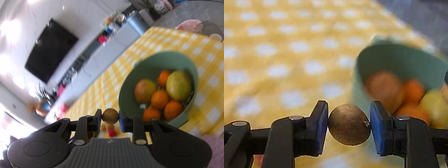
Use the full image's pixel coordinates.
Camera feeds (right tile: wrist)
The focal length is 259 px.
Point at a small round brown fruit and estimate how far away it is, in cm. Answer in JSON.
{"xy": [348, 128], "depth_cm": 13.3}
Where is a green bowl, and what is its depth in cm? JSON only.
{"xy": [399, 57], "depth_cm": 38.6}
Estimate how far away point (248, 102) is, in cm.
29.6
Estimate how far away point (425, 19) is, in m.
2.057
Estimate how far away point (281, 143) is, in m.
0.081
